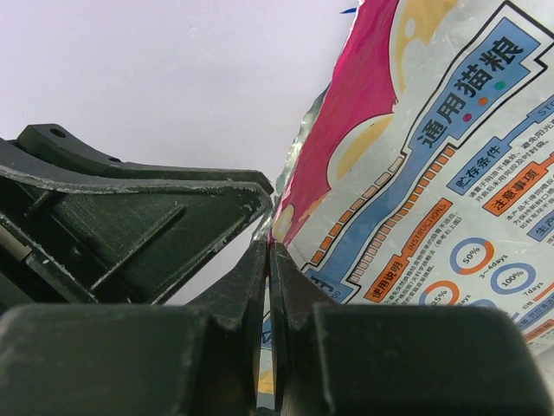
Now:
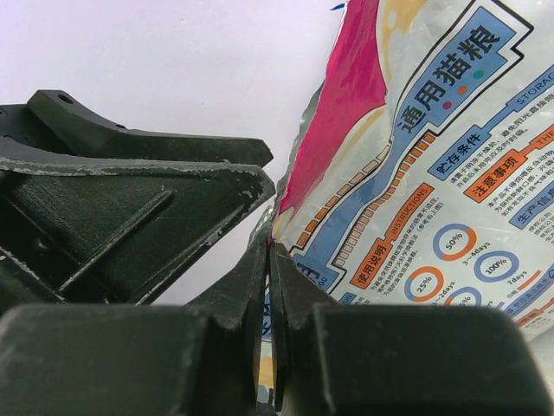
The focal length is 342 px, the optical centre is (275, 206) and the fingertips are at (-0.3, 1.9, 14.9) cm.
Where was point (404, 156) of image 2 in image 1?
[424, 172]
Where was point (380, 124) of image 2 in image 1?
[389, 134]
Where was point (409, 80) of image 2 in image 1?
[432, 93]
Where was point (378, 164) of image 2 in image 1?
[391, 176]
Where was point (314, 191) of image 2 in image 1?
[324, 202]
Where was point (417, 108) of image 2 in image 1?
[439, 122]
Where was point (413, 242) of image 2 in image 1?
[430, 257]
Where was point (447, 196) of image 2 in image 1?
[465, 210]
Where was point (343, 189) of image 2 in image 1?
[356, 203]
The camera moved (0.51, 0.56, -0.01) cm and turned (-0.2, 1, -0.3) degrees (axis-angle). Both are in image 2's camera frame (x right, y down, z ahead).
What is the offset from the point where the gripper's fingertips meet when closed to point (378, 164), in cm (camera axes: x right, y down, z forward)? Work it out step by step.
Same point in image 1: (391, 176)
Lens distortion: small
Corrected for the turn = (391, 176) rotated by (0.2, -1, 0.3) degrees = (385, 176)
Disparity in y = 176 - 164 = 12 px
Pixels from centre = 176 - 206 = -30 px
Depth = (focal length * move down - pixels from centre * move ahead) / disparity = (342 * 0.56 - (-30) * (-0.01)) / 12 = (191.52 - 0.3) / 12 = 191.22 / 12 = 15.9 cm
Right of the camera = (x - centre x) * depth / focal length = (378 - 275) * 15.9 / 342 = 4.8 cm
Down from the camera = (y - centre y) * depth / focal length = (164 - 206) * 15.9 / 342 = -2.0 cm
From the fingertips = (right, down, depth) - fingertips = (4.8, -2.0, 15.9) - (-0.3, 1.9, 14.9) = (5.1, -3.9, 1.0) cm
Between the fingers? no
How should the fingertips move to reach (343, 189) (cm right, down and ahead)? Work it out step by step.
Same point in image 1: (356, 203)
Lens distortion: small
Corrected for the turn = (356, 203) rotated by (0.2, -1, 0.3) degrees = (350, 202)
Disparity in y = 202 - 189 = 13 px
Pixels from centre = 202 - 206 = -4 px
Depth = (focal length * move down - pixels from centre * move ahead) / disparity = (342 * 0.56 - (-4) * (-0.01)) / 13 = (191.52 - 0.04) / 13 = 191.48 / 13 = 14.7 cm
Right of the camera = (x - centre x) * depth / focal length = (343 - 275) * 14.7 / 342 = 2.9 cm
Down from the camera = (y - centre y) * depth / focal length = (189 - 206) * 14.7 / 342 = -0.7 cm
From the fingertips = (right, down, depth) - fingertips = (2.9, -0.7, 14.7) - (-0.3, 1.9, 14.9) = (3.2, -2.6, -0.2) cm
Between the fingers? no
